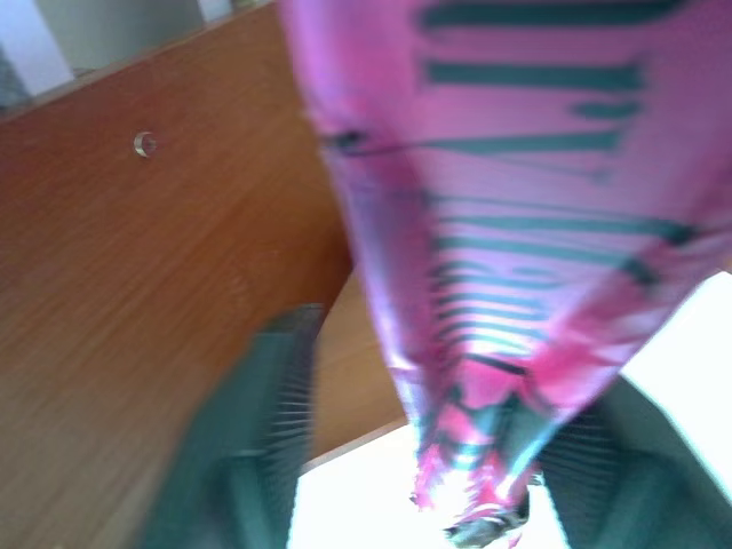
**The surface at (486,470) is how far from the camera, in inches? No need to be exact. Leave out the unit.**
3

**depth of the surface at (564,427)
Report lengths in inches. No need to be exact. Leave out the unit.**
3

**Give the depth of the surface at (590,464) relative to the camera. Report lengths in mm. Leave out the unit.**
66

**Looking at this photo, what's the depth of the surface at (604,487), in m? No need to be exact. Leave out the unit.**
0.07

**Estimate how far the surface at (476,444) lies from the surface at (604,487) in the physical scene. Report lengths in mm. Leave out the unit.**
19

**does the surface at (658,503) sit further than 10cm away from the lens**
No.

